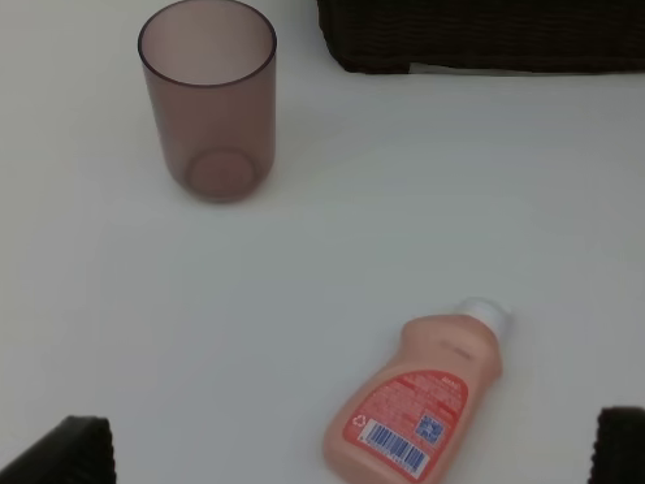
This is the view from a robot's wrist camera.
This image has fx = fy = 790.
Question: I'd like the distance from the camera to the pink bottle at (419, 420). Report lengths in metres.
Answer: 0.359

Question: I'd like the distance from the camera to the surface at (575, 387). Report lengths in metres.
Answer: 0.406

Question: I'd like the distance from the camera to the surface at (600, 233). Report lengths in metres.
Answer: 0.464

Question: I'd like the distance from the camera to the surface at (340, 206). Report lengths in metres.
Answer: 0.469

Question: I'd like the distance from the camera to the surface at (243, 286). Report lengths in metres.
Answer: 0.433

